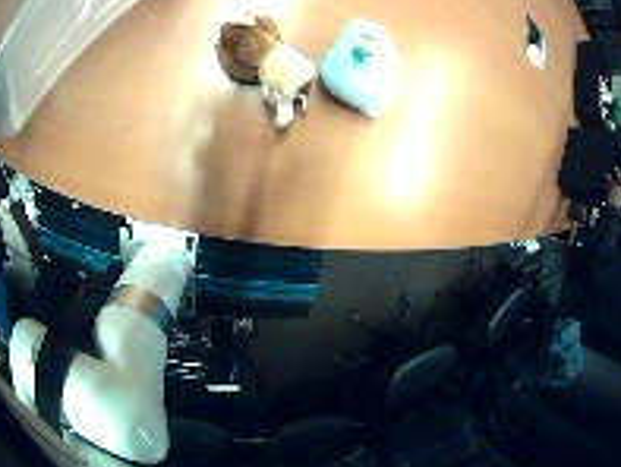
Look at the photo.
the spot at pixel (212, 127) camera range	306 mm
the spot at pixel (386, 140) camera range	375 mm
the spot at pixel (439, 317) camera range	2019 mm
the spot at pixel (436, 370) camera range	1291 mm
